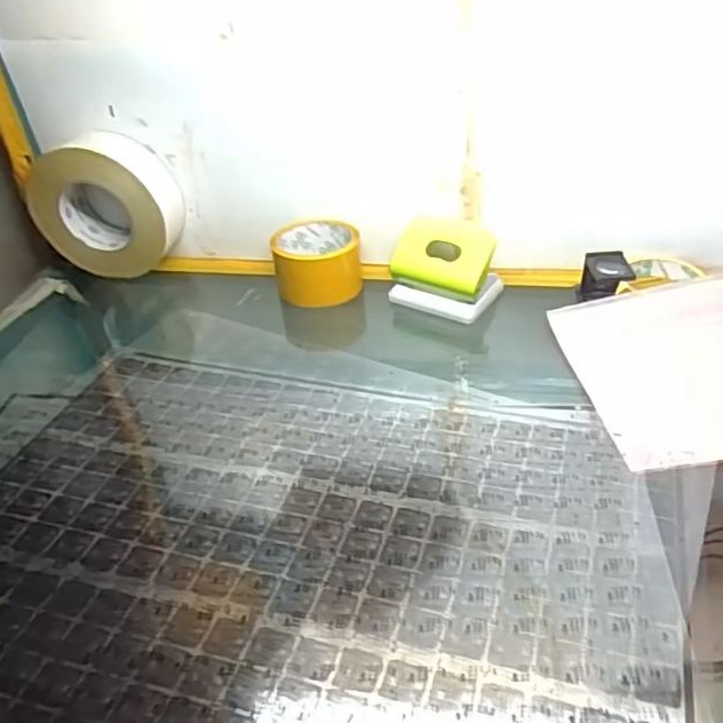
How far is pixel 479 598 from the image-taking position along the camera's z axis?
38.6 centimetres

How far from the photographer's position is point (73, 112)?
2.405 ft

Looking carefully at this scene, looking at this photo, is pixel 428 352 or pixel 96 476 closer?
pixel 96 476

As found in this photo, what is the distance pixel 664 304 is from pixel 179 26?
66.2 cm

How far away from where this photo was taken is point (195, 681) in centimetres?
36.5

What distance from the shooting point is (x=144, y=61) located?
0.694m

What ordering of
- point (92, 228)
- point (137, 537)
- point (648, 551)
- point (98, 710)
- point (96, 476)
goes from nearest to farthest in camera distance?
point (98, 710) < point (648, 551) < point (137, 537) < point (96, 476) < point (92, 228)

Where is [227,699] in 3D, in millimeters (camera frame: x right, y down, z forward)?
(-73, 186, 352)

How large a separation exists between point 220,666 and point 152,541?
115 mm

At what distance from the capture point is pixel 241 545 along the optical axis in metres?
0.444

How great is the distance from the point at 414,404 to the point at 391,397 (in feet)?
0.073

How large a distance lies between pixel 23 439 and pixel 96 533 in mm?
139

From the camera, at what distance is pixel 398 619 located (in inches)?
15.05

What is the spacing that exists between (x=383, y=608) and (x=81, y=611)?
187 millimetres

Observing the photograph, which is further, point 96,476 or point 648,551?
point 96,476

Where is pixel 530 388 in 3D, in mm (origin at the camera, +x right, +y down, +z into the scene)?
(225, 37, 845)

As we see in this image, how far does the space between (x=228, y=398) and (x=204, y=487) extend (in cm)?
10.2

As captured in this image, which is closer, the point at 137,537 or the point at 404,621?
the point at 404,621

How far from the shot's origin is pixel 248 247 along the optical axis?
31.95 inches

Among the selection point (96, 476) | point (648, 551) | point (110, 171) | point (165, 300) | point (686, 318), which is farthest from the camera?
point (165, 300)

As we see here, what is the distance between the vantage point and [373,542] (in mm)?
435

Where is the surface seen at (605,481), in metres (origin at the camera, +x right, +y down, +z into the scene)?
(0.181, 0.089, 0.462)

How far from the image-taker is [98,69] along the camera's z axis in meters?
0.697
